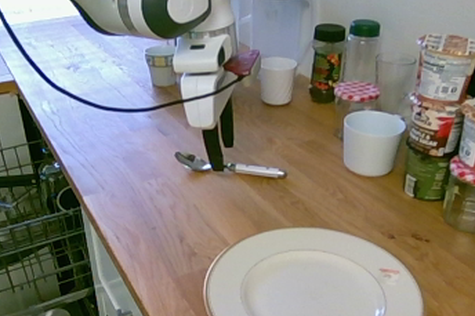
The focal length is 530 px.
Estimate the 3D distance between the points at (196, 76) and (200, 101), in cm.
3.4
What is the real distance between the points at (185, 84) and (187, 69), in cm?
2.1
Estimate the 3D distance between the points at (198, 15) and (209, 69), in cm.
7.1
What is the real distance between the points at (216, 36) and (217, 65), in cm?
4.9
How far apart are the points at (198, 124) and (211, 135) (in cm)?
5.5
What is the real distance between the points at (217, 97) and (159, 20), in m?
0.157
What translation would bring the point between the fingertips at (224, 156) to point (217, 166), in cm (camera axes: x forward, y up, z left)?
-4.4, -1.9, 1.1
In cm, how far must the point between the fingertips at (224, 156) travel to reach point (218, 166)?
5.0
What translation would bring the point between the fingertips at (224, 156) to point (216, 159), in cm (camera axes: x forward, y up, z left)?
-5.3, -0.9, 1.3
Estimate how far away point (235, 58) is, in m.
0.883
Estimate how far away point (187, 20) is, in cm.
68.2
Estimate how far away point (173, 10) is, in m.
0.664
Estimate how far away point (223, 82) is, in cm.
81.2
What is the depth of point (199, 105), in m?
0.744
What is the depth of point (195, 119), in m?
0.756
